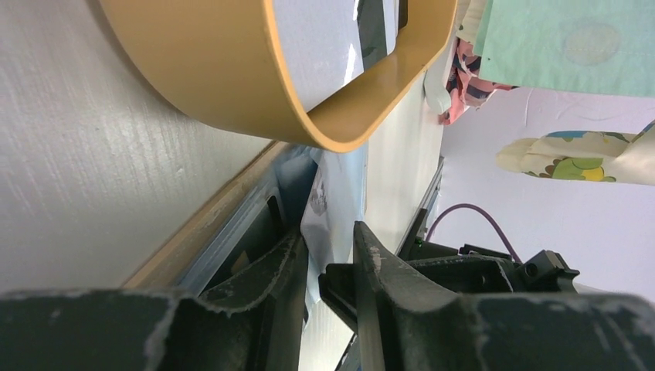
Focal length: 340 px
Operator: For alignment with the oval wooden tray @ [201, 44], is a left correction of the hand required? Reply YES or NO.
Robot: YES
